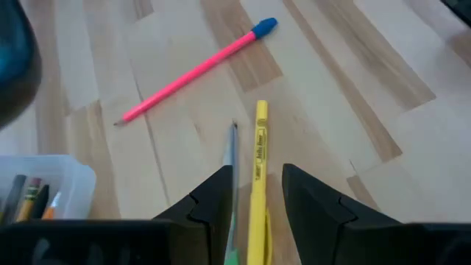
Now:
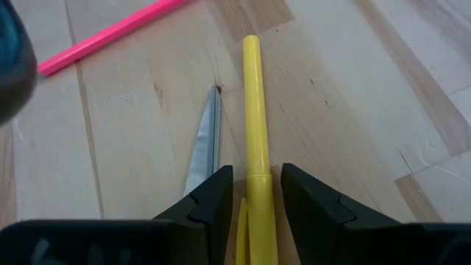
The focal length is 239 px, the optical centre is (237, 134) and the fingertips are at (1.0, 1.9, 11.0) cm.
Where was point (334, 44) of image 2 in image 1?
[309, 91]
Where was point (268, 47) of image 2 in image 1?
[266, 95]
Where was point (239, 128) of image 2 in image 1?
[249, 152]
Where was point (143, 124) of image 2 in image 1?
[189, 151]
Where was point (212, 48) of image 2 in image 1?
[230, 98]
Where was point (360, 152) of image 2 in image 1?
[325, 161]
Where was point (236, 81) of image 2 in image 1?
[247, 120]
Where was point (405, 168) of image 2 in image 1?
[353, 170]
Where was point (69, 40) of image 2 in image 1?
[138, 98]
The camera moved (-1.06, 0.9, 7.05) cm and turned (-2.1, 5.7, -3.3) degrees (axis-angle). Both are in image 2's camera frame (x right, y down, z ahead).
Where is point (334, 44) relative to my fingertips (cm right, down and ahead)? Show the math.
Same point in image 1: (309, 91)
Lens distortion: small
With the camera's turn undone = (309, 91) rotated by (2.1, -5.7, 3.3) degrees = (287, 87)
Shift in x = 287 − 334 = -47 px
Pixels from centre = 287 − 237 = 50 px
Depth = (focal length × move right − pixels from centre × move ahead) ÷ shift = (239 × (-1.06) − 50 × 7.05) ÷ (-47) = (-253.34 − 352.5) ÷ (-47) = -605.84 ÷ (-47) = 12.9 cm
Right of the camera = (x − centre x) × depth ÷ focal length = (334 − 237) × 12.9 ÷ 239 = 5.2 cm
Down from the camera = (y − centre y) × depth ÷ focal length = (44 − 134) × 12.9 ÷ 239 = -4.9 cm
Offset = (right, down, depth) − fingertips = (5.2, -4.9, 12.9) − (1.0, 1.9, 11.0) = (4.2, -6.8, 1.9) cm
If I closed now, would that point be between the fingertips? no
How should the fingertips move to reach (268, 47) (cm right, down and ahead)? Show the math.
Same point in image 1: (266, 95)
Lens distortion: small
With the camera's turn undone = (266, 95) rotated by (2.1, -5.7, 3.3) degrees = (245, 87)
Shift in y = 87 − 47 = 40 px
Pixels from centre = 87 − 134 = -47 px
Depth = (focal length × move down − pixels from centre × move ahead) ÷ shift = (239 × 0.9 − (-47) × 7.05) ÷ 40 = (215.1 − (-331.35)) ÷ 40 = 546.45 ÷ 40 = 13.7 cm
Right of the camera = (x − centre x) × depth ÷ focal length = (268 − 237) × 13.7 ÷ 239 = 1.8 cm
Down from the camera = (y − centre y) × depth ÷ focal length = (47 − 134) × 13.7 ÷ 239 = -5.0 cm
Offset = (right, down, depth) − fingertips = (1.8, -5.0, 13.7) − (1.0, 1.9, 11.0) = (0.8, -6.9, 2.7) cm
If I closed now, would that point be between the fingertips? no
